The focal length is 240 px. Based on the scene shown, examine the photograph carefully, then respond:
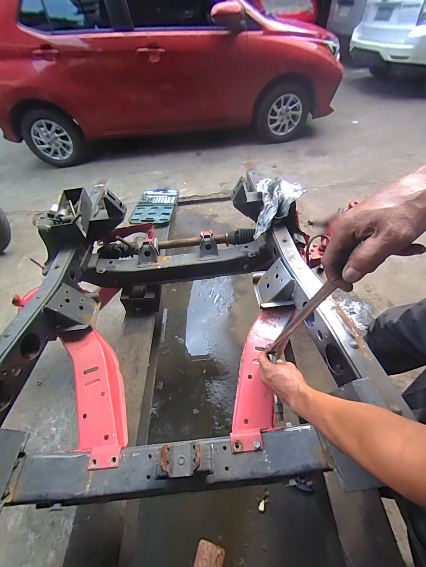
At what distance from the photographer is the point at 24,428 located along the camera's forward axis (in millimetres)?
991

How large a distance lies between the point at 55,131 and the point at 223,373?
257.8 centimetres

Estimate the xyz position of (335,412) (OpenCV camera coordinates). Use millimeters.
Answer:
(177, 186, 353)

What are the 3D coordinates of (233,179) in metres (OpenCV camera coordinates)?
(0.182, -0.918, 2.162)

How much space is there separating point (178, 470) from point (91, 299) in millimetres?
551

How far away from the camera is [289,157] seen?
2357 mm

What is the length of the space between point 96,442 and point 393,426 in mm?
578

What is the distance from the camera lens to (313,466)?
0.464 m

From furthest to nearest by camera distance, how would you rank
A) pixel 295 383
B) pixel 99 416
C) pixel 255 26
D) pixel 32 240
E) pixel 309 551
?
pixel 255 26
pixel 32 240
pixel 309 551
pixel 99 416
pixel 295 383

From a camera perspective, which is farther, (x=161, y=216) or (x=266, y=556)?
(x=161, y=216)

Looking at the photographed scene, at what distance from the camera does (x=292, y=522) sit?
0.838 metres

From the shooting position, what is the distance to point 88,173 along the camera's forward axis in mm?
2414

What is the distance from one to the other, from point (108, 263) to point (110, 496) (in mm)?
689

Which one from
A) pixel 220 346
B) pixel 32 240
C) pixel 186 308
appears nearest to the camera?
pixel 220 346

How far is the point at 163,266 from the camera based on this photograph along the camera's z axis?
0.927 m

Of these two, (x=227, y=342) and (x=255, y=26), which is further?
(x=255, y=26)

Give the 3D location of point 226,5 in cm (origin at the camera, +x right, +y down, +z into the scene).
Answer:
(10.4, -217.3, 190.6)

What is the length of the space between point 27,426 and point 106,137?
233.0 centimetres

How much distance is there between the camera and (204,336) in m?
1.324

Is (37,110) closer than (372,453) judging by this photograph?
No

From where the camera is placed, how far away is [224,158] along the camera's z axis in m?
2.444

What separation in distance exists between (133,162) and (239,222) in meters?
1.326

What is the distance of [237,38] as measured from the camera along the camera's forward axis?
1.975m
